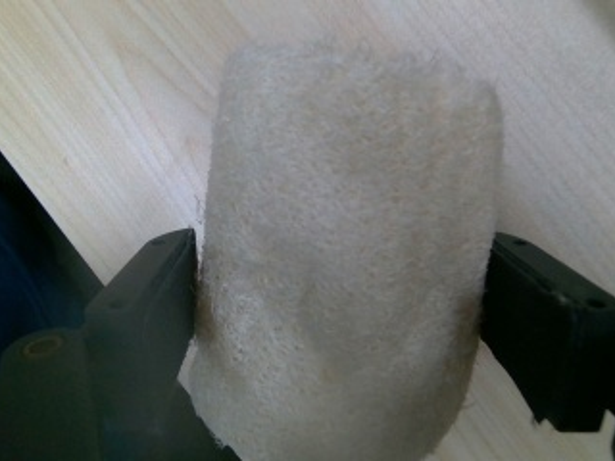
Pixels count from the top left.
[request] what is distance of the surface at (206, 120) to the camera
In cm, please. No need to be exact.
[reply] Around 14 centimetres.
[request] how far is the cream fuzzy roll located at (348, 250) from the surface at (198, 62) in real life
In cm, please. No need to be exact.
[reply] That's roughly 9 centimetres.
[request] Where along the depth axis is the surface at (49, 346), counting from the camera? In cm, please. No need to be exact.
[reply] Maybe 6 centimetres.
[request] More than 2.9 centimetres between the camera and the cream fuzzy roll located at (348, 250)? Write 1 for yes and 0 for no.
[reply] 1
